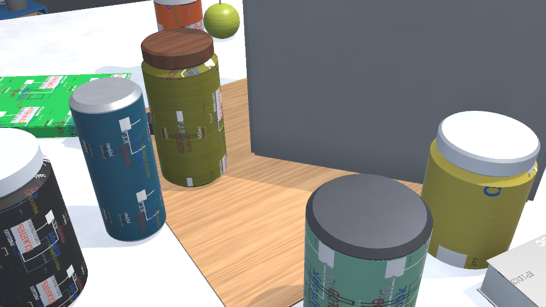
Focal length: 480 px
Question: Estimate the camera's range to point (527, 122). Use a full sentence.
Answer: The camera is separated from point (527, 122) by 40.5 cm.

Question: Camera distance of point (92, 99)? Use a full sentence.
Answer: The camera is separated from point (92, 99) by 34.6 cm.

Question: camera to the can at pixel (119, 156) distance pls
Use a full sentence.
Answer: From where the picture was taken, the can at pixel (119, 156) is about 36.1 cm away.

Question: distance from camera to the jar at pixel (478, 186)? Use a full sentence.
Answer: The jar at pixel (478, 186) has a depth from the camera of 33.1 cm.

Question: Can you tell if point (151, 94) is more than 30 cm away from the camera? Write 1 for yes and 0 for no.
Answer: 1

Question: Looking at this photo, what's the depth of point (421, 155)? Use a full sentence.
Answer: Looking through the camera, point (421, 155) is about 45.5 cm away.

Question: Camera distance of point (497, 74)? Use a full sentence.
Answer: Point (497, 74) has a depth from the camera of 39.1 cm.

